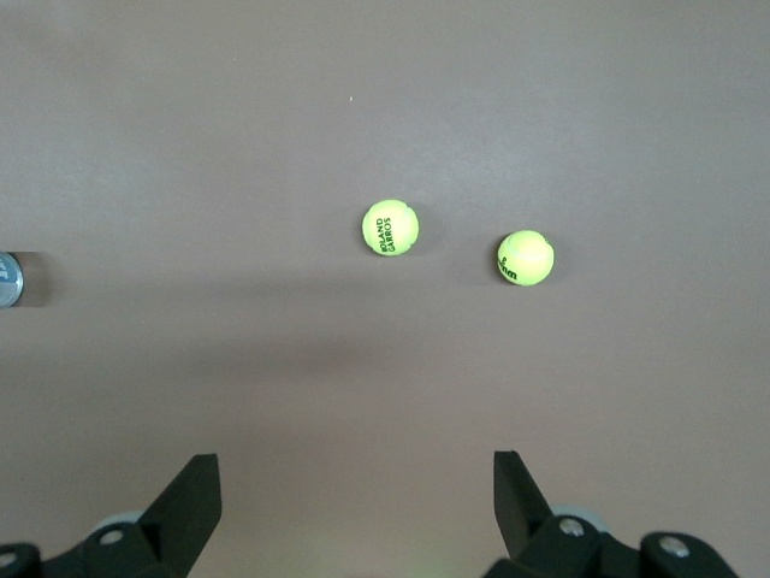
Suppose the can at (12, 279) is centered in the frame; which way should the camera turn to center the ball at (391, 228) instead, left or right? Format: JSON -> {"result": "right"}
Would nudging the camera rightward bring the can at (12, 279) closer to the middle of the view? Format: JSON -> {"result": "no"}
